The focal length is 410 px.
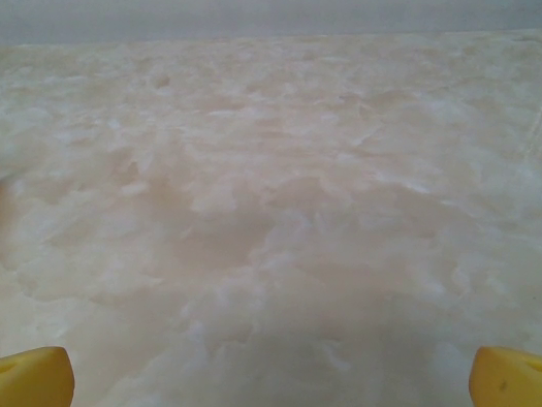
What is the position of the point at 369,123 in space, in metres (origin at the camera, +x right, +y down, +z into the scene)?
(0.071, -0.058, 0.296)

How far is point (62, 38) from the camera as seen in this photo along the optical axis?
1.443 ft

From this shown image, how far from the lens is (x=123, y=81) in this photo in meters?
0.356

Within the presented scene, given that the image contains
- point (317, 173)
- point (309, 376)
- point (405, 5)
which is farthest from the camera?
point (405, 5)

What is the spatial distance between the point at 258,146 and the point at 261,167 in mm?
23

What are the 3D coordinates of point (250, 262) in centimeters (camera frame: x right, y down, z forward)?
(-1.1, 3.2, 21.5)

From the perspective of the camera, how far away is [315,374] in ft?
0.566

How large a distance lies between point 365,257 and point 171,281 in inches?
4.03

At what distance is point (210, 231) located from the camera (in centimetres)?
23.2

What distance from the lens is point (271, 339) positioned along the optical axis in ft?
0.605

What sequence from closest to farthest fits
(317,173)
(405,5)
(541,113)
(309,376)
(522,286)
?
(309,376), (522,286), (317,173), (541,113), (405,5)

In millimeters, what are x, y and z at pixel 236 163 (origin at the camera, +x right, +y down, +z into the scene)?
(-23, -26, 272)

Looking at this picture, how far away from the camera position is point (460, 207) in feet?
0.773

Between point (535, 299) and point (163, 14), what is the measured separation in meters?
0.411

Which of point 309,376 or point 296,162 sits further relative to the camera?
point 296,162

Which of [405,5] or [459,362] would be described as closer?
[459,362]

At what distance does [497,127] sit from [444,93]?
0.170ft

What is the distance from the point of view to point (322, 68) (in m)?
0.355

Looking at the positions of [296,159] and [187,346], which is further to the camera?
[296,159]

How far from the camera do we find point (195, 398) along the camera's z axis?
0.168 meters

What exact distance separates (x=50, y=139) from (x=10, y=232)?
0.091 m

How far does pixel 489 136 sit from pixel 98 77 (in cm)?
32.2

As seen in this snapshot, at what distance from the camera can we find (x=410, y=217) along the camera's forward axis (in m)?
0.232
